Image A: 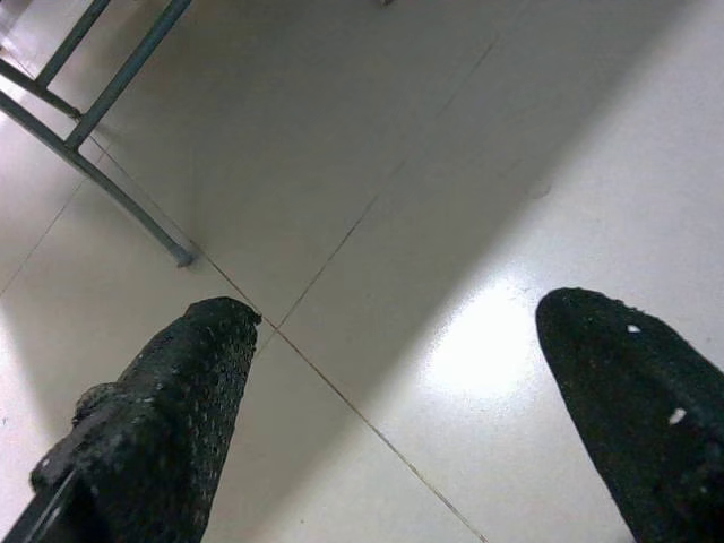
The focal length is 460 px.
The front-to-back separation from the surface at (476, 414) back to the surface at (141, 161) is 39.2 centimetres.
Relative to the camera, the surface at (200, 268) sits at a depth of 66.4 centimetres.
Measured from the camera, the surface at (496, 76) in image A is 52.8 centimetres away.
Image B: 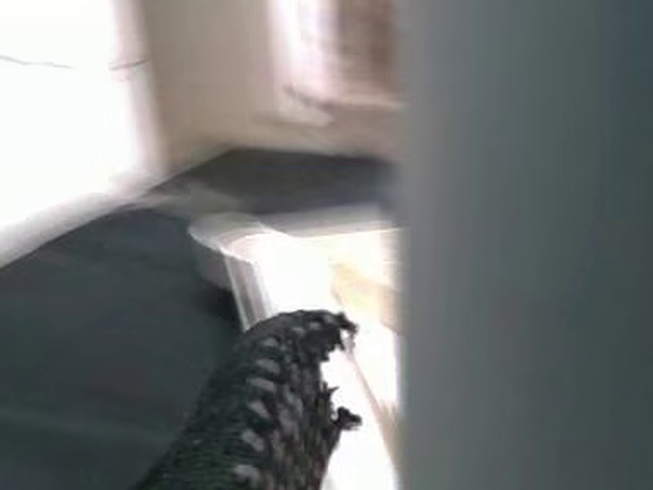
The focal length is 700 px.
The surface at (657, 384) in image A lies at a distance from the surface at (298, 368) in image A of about 49.6 centimetres.
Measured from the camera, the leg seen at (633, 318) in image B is 5.5 centimetres away.
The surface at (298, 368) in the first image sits 53.3 centimetres from the camera.
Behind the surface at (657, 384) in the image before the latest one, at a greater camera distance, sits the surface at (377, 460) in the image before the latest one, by 39.2 centimetres.
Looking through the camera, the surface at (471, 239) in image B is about 6.0 centimetres away.
